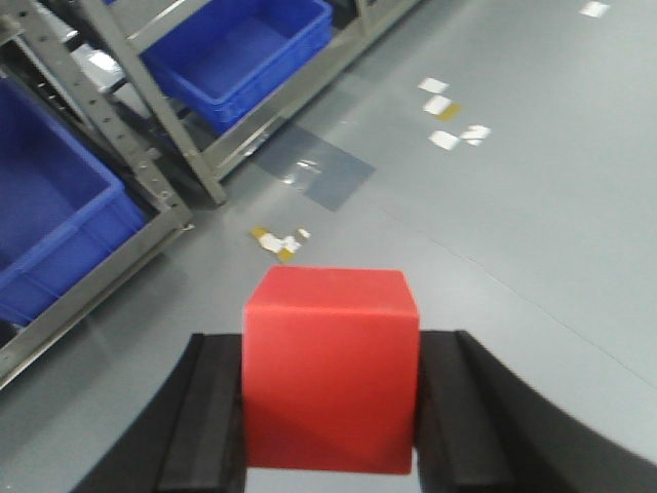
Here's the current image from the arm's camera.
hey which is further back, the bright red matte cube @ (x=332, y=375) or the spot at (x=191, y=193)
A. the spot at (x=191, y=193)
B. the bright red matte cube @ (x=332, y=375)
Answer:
A
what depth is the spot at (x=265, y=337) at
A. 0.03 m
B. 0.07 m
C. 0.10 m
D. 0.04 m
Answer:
C
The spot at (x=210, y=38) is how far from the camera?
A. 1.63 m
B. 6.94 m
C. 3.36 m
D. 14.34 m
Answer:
A
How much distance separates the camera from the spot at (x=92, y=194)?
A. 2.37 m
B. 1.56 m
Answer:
B
